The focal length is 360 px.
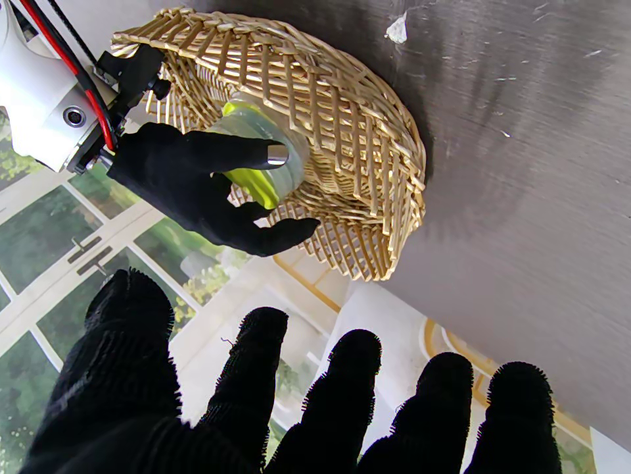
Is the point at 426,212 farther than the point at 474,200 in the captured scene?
Yes

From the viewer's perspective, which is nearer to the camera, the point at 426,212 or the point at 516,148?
the point at 516,148

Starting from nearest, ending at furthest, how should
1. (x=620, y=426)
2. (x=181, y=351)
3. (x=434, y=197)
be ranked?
(x=434, y=197) → (x=620, y=426) → (x=181, y=351)

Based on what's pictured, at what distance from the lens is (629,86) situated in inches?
5.74

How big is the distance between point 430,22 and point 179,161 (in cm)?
17.3

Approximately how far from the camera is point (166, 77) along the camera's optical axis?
342 millimetres

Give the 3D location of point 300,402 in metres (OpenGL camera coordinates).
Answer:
(-0.021, -0.233, -0.496)

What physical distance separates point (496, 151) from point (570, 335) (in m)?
0.193

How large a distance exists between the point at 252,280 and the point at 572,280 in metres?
0.454

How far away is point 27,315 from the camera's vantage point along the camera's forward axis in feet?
2.061

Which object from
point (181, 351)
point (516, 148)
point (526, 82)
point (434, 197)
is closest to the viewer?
point (526, 82)

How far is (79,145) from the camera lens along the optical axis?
0.238 metres

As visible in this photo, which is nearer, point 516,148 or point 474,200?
point 516,148

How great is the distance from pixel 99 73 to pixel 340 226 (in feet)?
0.744

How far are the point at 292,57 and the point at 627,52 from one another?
0.145 m

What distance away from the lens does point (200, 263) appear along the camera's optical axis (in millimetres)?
636

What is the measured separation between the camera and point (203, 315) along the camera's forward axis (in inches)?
22.99

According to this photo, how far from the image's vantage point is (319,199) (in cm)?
35.1

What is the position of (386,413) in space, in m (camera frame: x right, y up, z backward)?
(0.093, -0.232, -0.471)

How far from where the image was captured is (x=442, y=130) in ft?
0.755

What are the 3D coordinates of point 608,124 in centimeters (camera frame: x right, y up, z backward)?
(12.6, 4.8, -16.2)

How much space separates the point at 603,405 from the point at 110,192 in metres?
0.869

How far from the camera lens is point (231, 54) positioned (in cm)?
20.9
